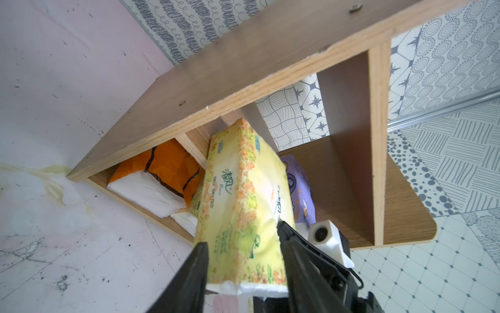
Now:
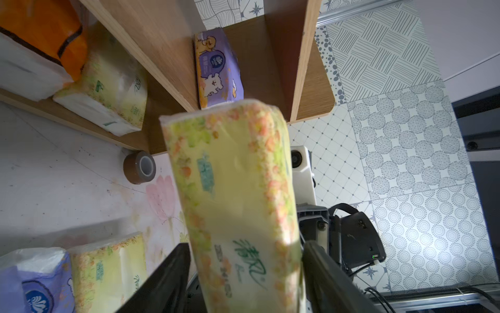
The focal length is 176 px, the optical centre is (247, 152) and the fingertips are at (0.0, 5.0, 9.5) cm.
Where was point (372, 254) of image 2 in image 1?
out of view
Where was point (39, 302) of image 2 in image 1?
out of view
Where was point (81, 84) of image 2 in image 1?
[189, 206]
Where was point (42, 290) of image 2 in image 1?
out of view
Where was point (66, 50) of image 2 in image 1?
[187, 186]
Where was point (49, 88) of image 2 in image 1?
[171, 210]
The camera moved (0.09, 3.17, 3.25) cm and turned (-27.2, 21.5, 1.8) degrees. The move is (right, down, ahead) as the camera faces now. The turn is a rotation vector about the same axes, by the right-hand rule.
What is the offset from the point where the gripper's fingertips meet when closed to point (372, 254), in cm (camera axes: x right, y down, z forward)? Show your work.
Same point in image 1: out of view, so can't triangulate
Estimated depth ≈ 22.1 cm
Right of the camera ≈ 15.8 cm
Down from the camera ≈ 12.0 cm
Offset = (right, down, depth) − fingertips = (15.8, 12.0, 22.1) − (0.0, 5.0, 9.5) = (15.8, 7.0, 12.6) cm
Between the fingers? no
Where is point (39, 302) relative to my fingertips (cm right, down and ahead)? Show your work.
Same point in image 1: out of view, so can't triangulate
Estimated depth ≈ 15.3 cm
Right of the camera ≈ -18.2 cm
Down from the camera ≈ 12.3 cm
Offset = (right, down, depth) − fingertips = (-18.2, 12.3, 15.3) − (0.0, 5.0, 9.5) = (-18.2, 7.3, 5.8) cm
Between the fingers? no
